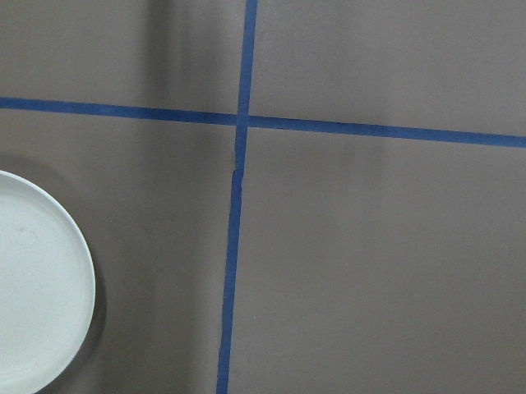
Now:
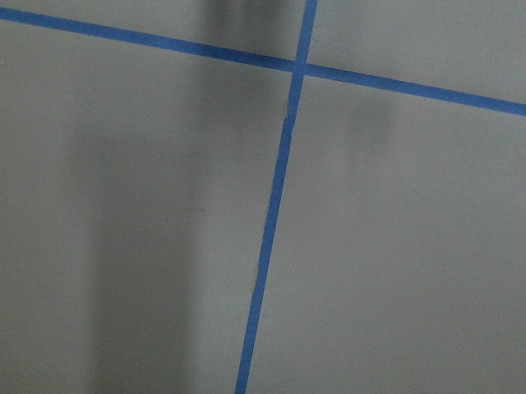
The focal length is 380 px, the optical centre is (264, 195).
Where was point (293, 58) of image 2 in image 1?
[235, 112]
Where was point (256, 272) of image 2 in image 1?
[220, 328]
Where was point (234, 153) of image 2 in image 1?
[186, 210]
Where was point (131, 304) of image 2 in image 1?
[96, 373]
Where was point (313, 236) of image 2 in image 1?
[274, 285]
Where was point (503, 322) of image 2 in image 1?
[482, 356]
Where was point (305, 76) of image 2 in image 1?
[249, 128]
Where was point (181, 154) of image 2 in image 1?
[133, 216]
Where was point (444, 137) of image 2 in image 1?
[394, 173]
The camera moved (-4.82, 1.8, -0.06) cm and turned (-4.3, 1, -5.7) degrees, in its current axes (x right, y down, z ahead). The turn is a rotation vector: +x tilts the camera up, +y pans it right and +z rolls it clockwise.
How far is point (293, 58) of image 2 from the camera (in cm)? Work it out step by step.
Same point in image 1: (235, 112)
Lens distortion: small
Corrected for the turn = (235, 112) rotated by (4.3, -1, 5.7) degrees = (238, 79)
Shift in x = 238 − 293 = -55 px
Pixels from centre = 238 − 264 = -26 px
Depth = (focal length × move right − pixels from centre × move ahead) ÷ shift = (380 × (-4.82) − (-26) × (-0.06)) ÷ (-55) = (-1831.6 − 1.56) ÷ (-55) = -1833.16 ÷ (-55) = 33.3 cm
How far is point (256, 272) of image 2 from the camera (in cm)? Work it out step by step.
Same point in image 1: (220, 328)
Lens distortion: small
Corrected for the turn = (220, 328) rotated by (4.3, -1, 5.7) degrees = (203, 292)
Shift in x = 203 − 256 = -53 px
Pixels from centre = 203 − 264 = -61 px
Depth = (focal length × move right − pixels from centre × move ahead) ÷ shift = (380 × (-4.82) − (-61) × (-0.06)) ÷ (-53) = (-1831.6 − 3.66) ÷ (-53) = -1835.26 ÷ (-53) = 34.6 cm
